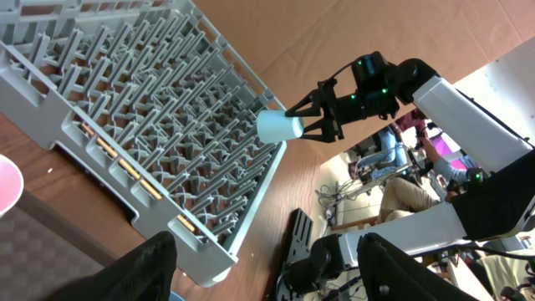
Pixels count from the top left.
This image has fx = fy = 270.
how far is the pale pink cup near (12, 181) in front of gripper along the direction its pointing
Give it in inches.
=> 6.0in
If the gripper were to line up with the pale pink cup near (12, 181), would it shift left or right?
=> Left
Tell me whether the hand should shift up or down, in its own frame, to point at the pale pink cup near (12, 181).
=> Down
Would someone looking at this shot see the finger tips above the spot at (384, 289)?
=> Yes
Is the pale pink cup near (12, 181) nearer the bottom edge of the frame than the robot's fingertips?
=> No
